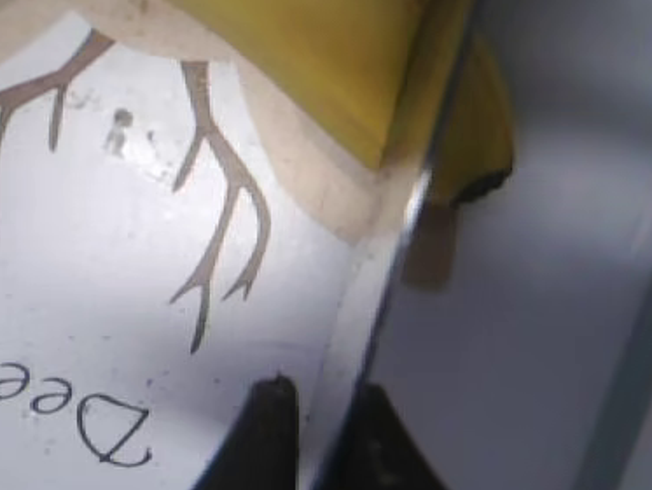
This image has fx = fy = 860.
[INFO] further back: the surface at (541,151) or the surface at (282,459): The surface at (541,151)
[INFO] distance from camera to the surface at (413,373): 17 cm
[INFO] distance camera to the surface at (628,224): 17 cm
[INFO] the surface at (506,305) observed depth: 17 cm
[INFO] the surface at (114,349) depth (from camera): 18 cm
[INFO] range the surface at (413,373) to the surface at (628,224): 5 cm
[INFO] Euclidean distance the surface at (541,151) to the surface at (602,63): 2 cm
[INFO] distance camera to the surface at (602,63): 16 cm
